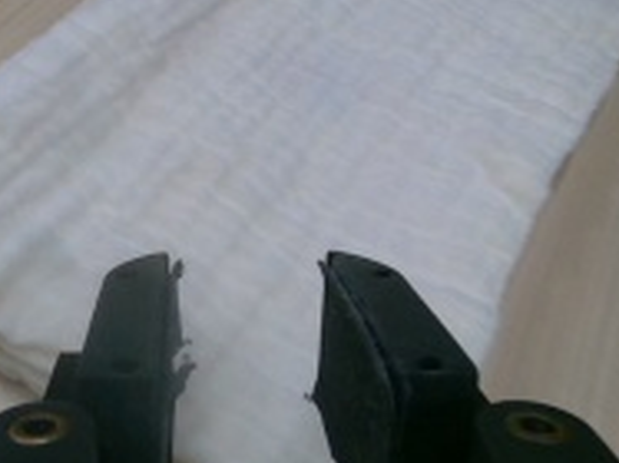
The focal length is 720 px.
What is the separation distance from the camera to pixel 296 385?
0.157 meters

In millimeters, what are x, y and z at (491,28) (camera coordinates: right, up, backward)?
(60, 69, -263)

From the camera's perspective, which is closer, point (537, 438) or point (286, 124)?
point (537, 438)

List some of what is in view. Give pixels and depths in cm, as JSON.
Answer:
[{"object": "cloth", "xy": [306, 120], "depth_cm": 20.6}]

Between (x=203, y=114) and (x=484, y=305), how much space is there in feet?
0.288

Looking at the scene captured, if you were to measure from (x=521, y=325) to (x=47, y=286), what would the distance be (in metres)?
0.116

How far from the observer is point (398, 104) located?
0.223 m

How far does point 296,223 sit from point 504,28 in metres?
0.126

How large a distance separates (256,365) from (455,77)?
12.7 centimetres

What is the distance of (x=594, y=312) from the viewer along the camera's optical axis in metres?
0.200

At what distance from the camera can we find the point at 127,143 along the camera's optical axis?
17.9 cm

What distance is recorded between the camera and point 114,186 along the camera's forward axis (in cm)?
17.0

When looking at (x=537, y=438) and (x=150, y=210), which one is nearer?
(x=537, y=438)

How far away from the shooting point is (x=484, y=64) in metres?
0.249

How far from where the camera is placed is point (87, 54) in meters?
0.191

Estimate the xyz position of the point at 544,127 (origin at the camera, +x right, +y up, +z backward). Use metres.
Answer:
(0.071, 0.032, -0.240)

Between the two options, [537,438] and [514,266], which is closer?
[537,438]

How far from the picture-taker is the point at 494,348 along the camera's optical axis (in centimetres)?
18.2
